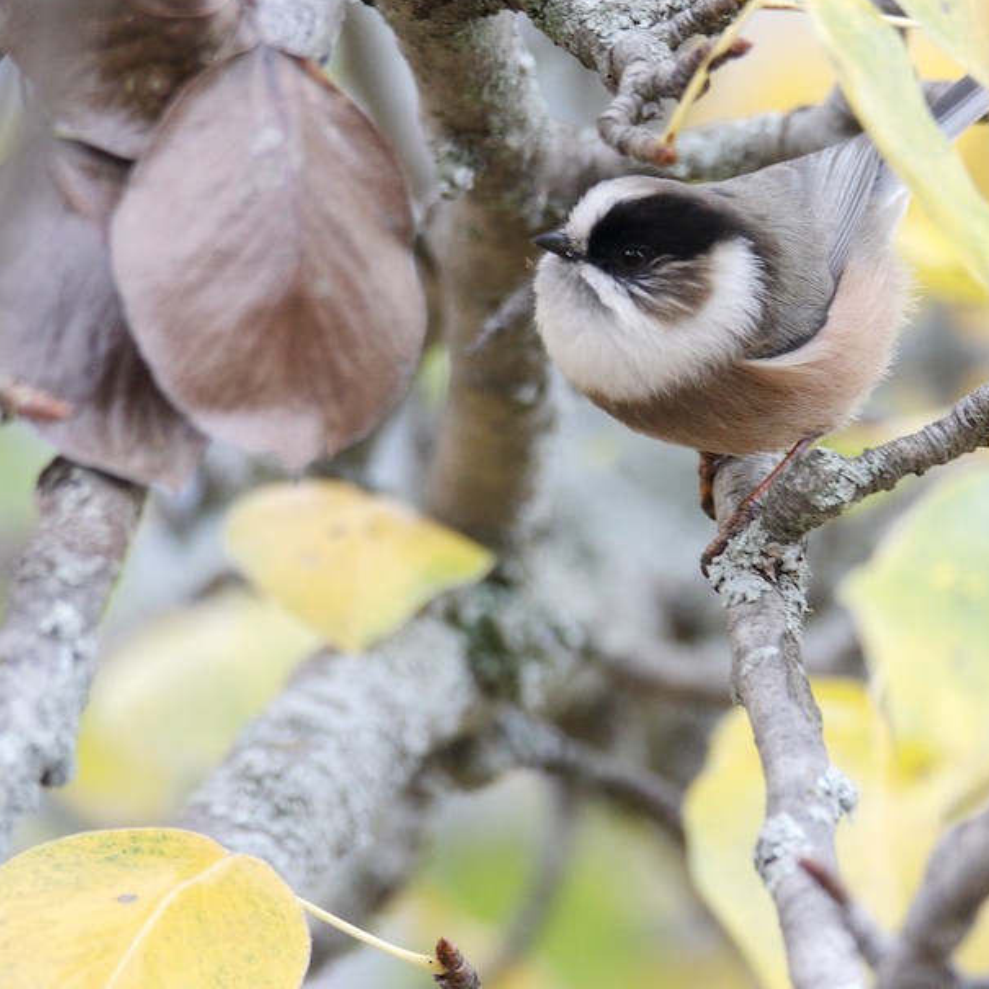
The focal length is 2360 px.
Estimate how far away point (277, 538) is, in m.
0.437
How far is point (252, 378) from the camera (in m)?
0.293
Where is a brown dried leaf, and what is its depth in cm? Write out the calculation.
Pixel: (272, 259)
Opposite edges: (241, 54), (303, 461)
Size in pixels = √((303 − 241)² + (461 − 54)²) = 412 px
True size ≈ 5.1 cm
Depth = focal length × true size / size in pixels = 2360 × 5.1 / 412 = 29.2 cm
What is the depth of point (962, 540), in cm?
33.0
